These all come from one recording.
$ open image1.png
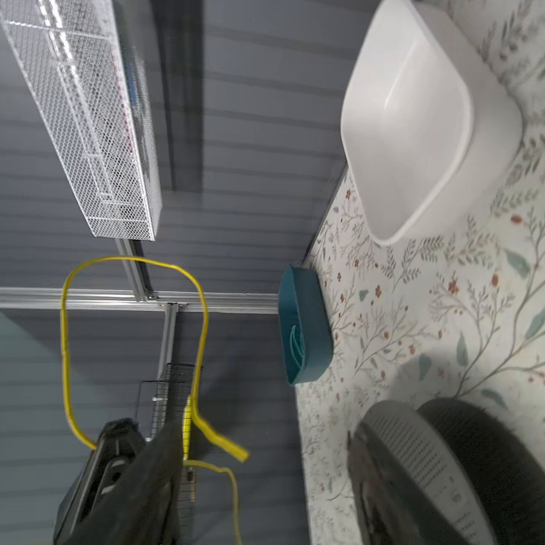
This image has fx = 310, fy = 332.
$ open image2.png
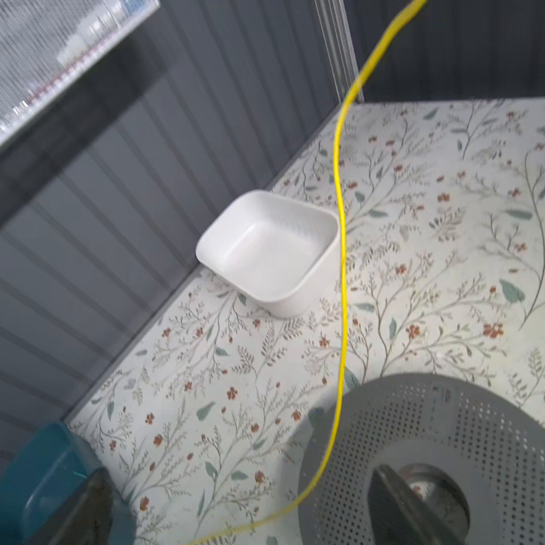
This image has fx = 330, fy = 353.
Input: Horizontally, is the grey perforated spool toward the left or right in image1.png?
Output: right
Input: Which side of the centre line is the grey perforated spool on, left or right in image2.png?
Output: right
